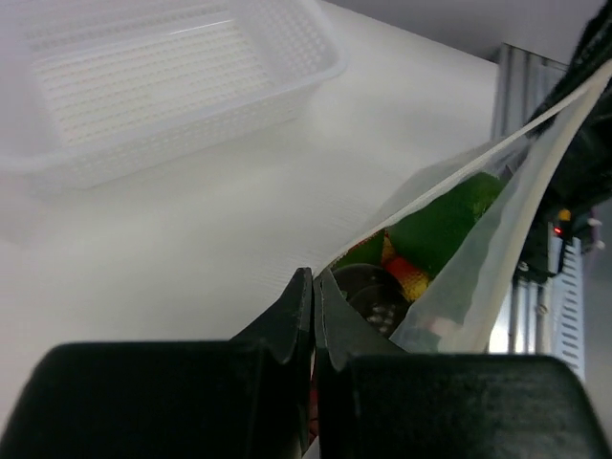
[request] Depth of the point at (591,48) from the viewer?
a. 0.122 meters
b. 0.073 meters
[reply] a. 0.122 meters
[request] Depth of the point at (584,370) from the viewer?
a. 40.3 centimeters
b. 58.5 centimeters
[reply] a. 40.3 centimeters
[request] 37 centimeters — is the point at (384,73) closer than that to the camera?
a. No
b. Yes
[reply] a. No
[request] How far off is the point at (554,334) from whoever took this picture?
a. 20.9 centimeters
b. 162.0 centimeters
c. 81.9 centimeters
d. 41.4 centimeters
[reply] d. 41.4 centimeters
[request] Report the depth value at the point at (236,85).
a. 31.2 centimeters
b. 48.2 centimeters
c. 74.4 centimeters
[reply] b. 48.2 centimeters
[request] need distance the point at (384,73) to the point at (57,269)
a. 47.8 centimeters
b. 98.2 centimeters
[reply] a. 47.8 centimeters
